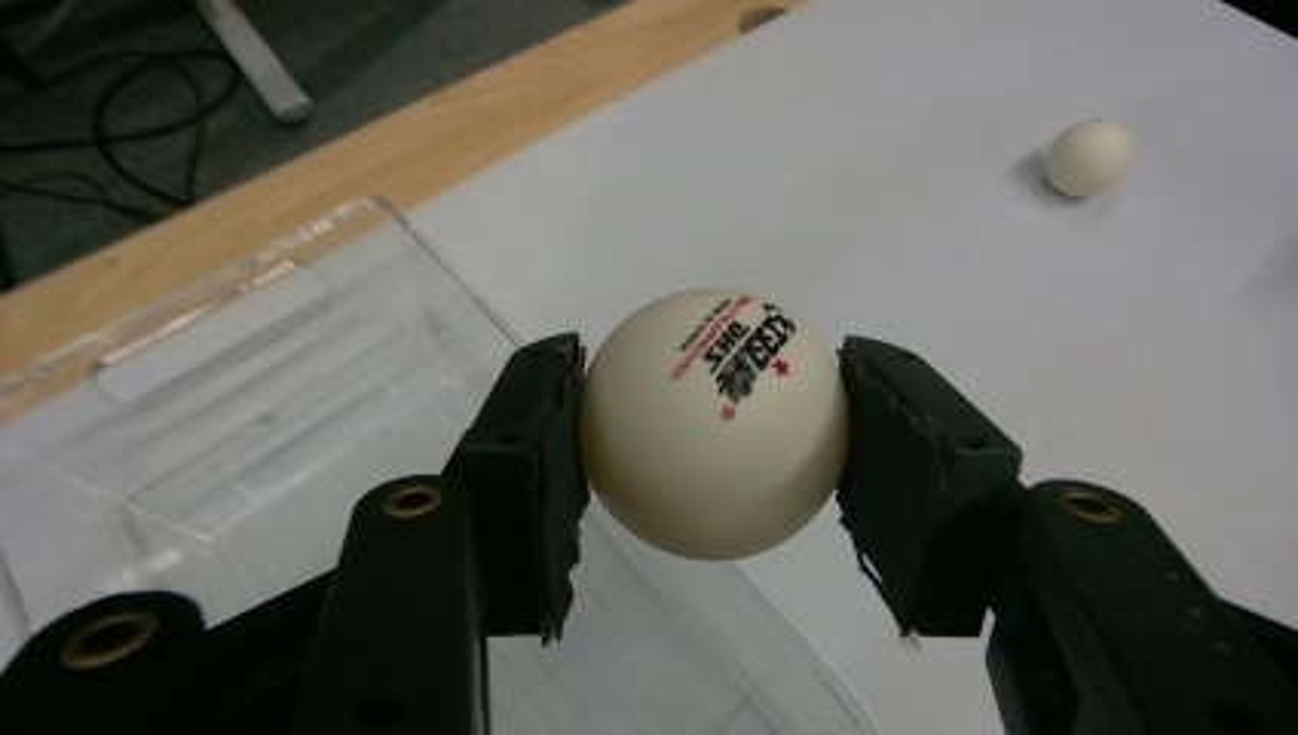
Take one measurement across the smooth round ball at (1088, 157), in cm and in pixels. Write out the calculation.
Real size ≈ 3.6 cm
Edge pixels: (1076, 127), (1101, 190)
Apparent size = √((1101 - 1076)² + (190 - 127)²) = 68 px
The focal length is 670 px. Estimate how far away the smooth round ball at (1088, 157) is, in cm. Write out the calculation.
Depth = focal length · real size / apparent size = 670 · 3.6 / 68 = 35.5 cm
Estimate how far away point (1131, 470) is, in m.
0.293
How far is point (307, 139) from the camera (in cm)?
125.6
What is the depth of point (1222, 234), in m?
0.363
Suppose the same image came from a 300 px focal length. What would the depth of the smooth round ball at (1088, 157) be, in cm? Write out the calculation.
Depth = focal length · real size / apparent size = 300 · 3.6 / 68 = 15.9 cm
